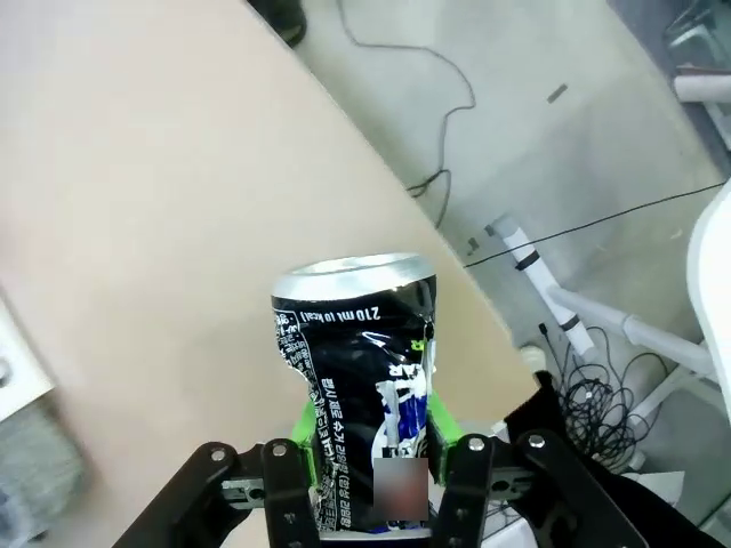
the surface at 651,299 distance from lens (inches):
44.4
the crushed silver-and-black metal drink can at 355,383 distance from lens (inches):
4.4
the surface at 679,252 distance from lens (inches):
43.5
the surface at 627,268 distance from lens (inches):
44.2
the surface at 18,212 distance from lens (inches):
9.1
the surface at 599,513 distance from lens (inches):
2.7
